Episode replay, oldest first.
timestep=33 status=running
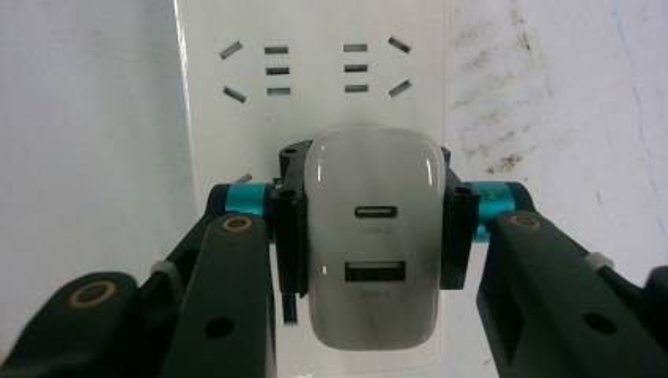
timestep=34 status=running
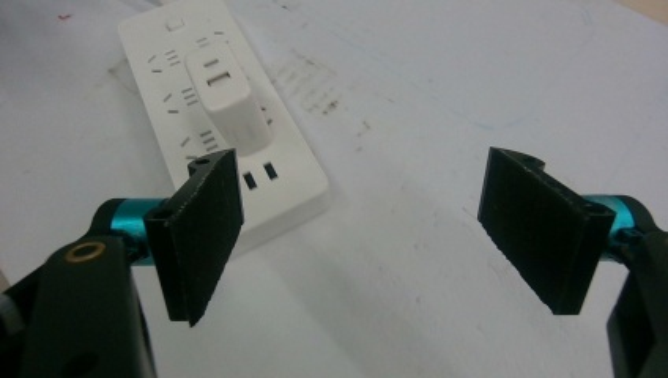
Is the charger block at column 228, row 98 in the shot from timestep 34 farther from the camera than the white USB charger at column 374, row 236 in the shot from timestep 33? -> Yes.
